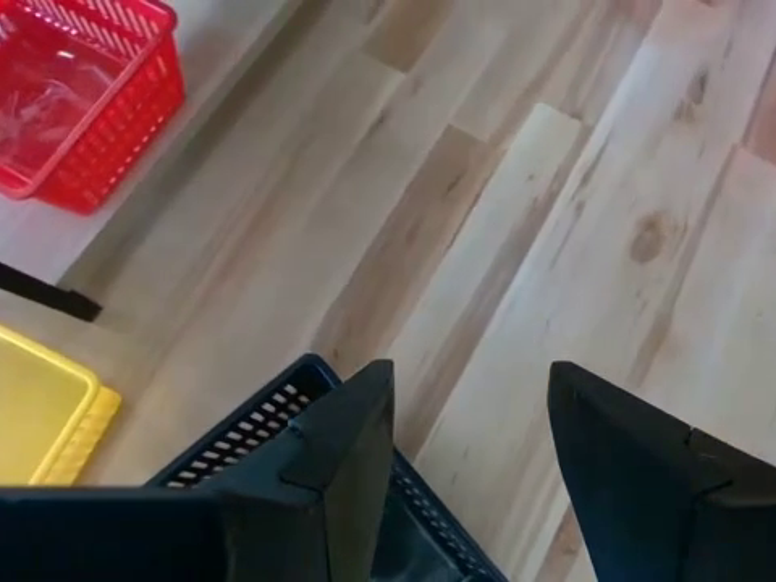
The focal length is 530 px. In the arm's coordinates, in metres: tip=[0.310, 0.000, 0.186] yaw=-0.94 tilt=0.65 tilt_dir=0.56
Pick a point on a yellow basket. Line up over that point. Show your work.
Yellow basket: pixel (15, 409)
Where the gripper would land: (432, 431)
Offset right in the picture ≈ -0.233 m
Offset up in the picture ≈ 0.009 m
Picture right, in the arm's axes = (cos(yaw), sin(yaw)) = (cos(-0.94), sin(-0.94)) = (0.590, -0.808)
Picture up, in the arm's axes = (-sin(yaw), cos(yaw)) = (0.808, 0.590)
Move = offset right · picture right + offset up · picture up = -0.233 · (0.590, -0.808) + 0.009 · (0.808, 0.590) = (-0.130, 0.194) m
Target = tip + move = (0.310, 0.000) + (-0.130, 0.194) = (0.180, 0.194) m
Length of the move = √((-0.130)² + 0.194²) = 0.234 m
Lined up before moving (within 0.02 m)? 0.234 ≥ 0.02, so no
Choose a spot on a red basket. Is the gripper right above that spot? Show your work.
Red basket: pixel (47, 75)
Where the gripper would land: (432, 431)
Offset right in the picture ≈ -0.228 m
Offset up in the picture ≈ 0.197 m
Picture right, in the arm's axes = (cos(yaw), sin(yaw)) = (cos(-0.94), sin(-0.94)) = (0.590, -0.808)
Picture up, in the arm's axes = (-sin(yaw), cos(yaw)) = (0.808, 0.590)
Move = offset right · picture right + offset up · picture up = -0.228 · (0.590, -0.808) + 0.197 · (0.808, 0.590) = (0.025, 0.300) m
Target = tip + move = (0.310, 0.000) + (0.025, 0.300) = (0.335, 0.300) m
Length of the move = √(0.025² + 0.300²) = 0.301 m
Lined up (within 0.02 m)? 0.301 ≥ 0.02, so no
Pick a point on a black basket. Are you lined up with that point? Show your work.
Black basket: pixel (427, 550)
Where the gripper would land: (432, 431)
Offset right in the picture ≈ -0.002 m
Offset up in the picture ≈ -0.063 m
Picture right, in the arm's axes = (cos(yaw), sin(yaw)) = (cos(-0.94), sin(-0.94)) = (0.590, -0.808)
Picture up, in the arm's axes = (-sin(yaw), cos(yaw)) = (0.808, 0.590)
Move = offset right · picture right + offset up · picture up = -0.002 · (0.590, -0.808) + (-0.063) · (0.808, 0.590) = (-0.052, -0.036) m
Target = tip + move = (0.310, 0.000) + (-0.052, -0.036) = (0.258, -0.036) m
Length of the move = √((-0.052)² + (-0.036)²) = 0.063 m
Lined up (within 0.02 m)? 0.063 ≥ 0.02, so no
